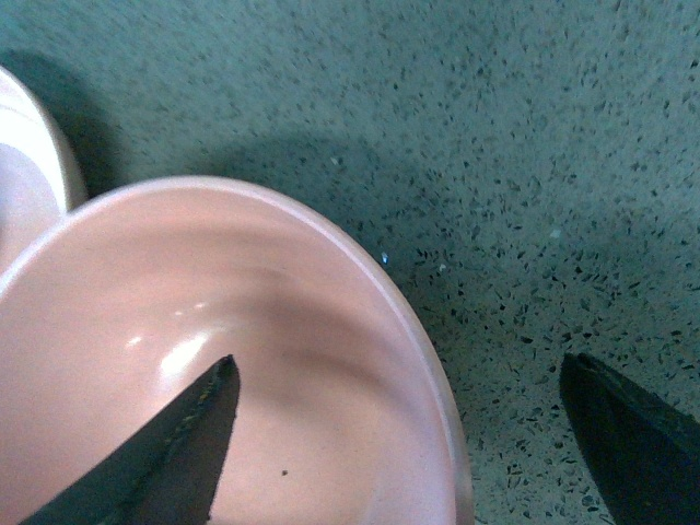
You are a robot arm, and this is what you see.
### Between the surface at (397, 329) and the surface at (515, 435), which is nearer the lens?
the surface at (397, 329)

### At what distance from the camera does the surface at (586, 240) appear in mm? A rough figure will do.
134 mm

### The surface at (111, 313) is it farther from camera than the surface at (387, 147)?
no

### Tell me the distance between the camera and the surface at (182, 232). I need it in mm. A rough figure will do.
121 mm

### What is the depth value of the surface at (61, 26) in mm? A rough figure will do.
209 mm

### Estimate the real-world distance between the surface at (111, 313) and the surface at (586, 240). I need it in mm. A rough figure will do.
150 mm

